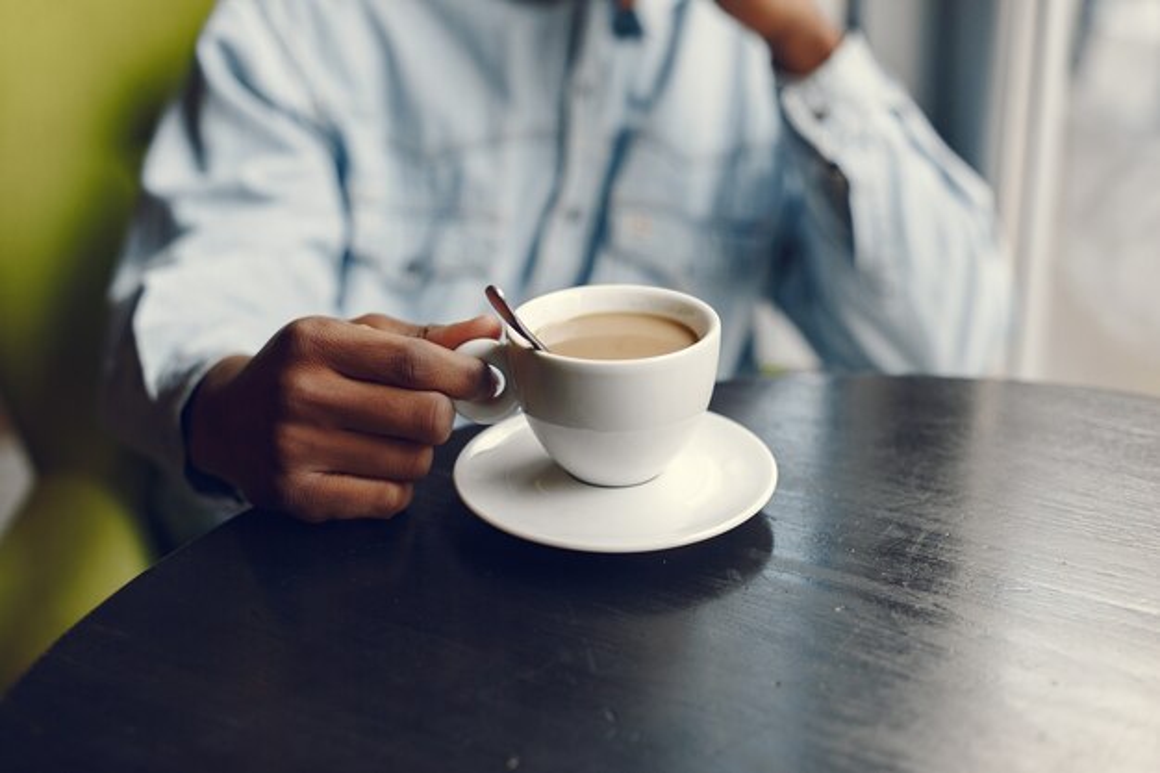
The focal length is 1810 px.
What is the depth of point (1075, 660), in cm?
80.8
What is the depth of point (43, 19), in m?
1.183
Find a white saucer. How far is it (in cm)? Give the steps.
Position in the image: (629, 510)
Endpoints: (462, 492), (773, 488)
Apparent span = √((773 − 462)² + (492 − 488)²) = 311 px
Physical span ≈ 15.7 cm
Depth = focal length × physical span ÷ apparent span = 1810 × 15.7 ÷ 311 = 91.4 cm
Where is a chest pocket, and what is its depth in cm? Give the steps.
Position in the image: (693, 214)
Endpoints: (610, 214), (777, 214)
Apparent span = 777 − 610 = 167 px
Physical span ≈ 12.1 cm
Depth = focal length × physical span ÷ apparent span = 1810 × 12.1 ÷ 167 = 131.1 cm
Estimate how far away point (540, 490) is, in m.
0.918
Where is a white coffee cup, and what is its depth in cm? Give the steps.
Position in the image: (605, 390)
Endpoints: (456, 403), (716, 377)
Apparent span = √((716 − 456)² + (403 − 377)²) = 261 px
Physical span ≈ 12.8 cm
Depth = focal length × physical span ÷ apparent span = 1810 × 12.8 ÷ 261 = 88.8 cm
